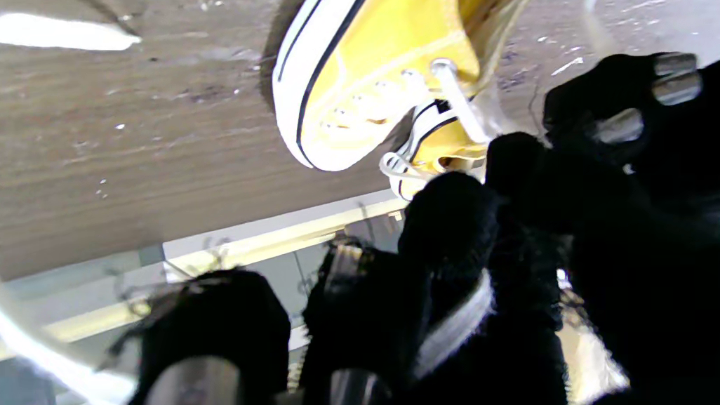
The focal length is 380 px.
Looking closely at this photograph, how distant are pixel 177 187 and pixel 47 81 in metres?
0.151

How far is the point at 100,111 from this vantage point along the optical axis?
8.30 inches

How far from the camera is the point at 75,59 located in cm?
17.4

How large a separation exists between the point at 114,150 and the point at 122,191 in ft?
0.213

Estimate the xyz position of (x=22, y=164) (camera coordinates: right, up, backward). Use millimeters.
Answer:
(-197, 22, -231)

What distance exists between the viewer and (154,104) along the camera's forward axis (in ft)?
0.723

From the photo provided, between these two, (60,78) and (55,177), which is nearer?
(60,78)

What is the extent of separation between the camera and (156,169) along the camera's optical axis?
288mm

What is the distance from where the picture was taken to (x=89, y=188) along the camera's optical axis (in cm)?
28.2

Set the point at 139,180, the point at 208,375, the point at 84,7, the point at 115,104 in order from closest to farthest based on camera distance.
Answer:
the point at 208,375 < the point at 84,7 < the point at 115,104 < the point at 139,180

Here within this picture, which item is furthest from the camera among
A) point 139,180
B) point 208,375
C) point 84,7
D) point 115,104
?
point 139,180

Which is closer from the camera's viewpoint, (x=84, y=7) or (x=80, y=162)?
(x=84, y=7)

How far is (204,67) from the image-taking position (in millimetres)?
205

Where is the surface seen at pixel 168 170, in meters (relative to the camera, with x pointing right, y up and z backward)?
(-0.144, 0.024, -0.297)

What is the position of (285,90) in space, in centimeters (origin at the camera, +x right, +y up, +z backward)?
(-3.8, 5.8, -20.3)

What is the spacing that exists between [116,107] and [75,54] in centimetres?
4.4

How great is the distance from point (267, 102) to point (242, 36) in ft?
0.216

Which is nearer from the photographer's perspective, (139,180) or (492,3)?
(492,3)

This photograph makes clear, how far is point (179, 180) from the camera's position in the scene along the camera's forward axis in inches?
12.45

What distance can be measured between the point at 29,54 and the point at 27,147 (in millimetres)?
78

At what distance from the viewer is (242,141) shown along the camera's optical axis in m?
0.291

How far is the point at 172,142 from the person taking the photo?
264mm

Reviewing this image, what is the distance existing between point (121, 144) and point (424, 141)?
0.714 feet
